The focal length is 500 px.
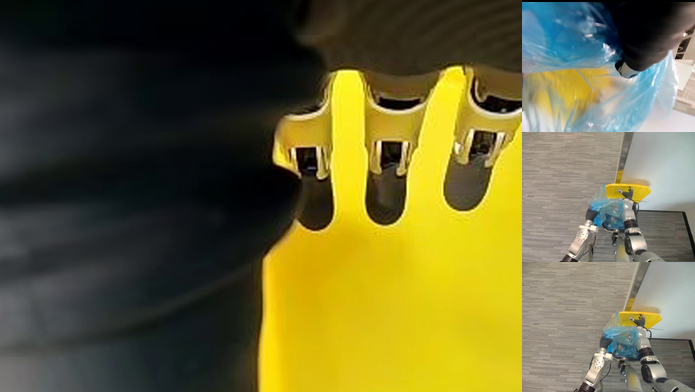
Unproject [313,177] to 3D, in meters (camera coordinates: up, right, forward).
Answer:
(0.006, 0.016, 0.151)

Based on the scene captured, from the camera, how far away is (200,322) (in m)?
0.062

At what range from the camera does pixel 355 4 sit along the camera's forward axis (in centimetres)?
6.3

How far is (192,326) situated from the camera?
0.062 metres

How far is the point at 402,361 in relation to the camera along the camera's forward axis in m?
0.178

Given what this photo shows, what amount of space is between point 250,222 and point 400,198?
10.3cm

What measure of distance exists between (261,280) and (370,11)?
0.038 meters

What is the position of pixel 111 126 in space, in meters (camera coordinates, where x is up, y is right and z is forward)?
(0.006, -0.013, 0.050)

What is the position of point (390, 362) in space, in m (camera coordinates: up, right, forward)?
(-0.062, 0.047, 0.177)

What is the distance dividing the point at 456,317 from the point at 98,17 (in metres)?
0.182

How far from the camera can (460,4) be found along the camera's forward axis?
0.064 metres

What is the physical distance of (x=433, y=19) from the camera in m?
0.067

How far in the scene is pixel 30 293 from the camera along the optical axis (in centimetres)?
5.5

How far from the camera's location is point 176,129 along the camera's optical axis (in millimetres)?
53

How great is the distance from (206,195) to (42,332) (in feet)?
0.071

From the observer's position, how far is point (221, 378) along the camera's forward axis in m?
0.066

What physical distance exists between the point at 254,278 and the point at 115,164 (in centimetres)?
2.4
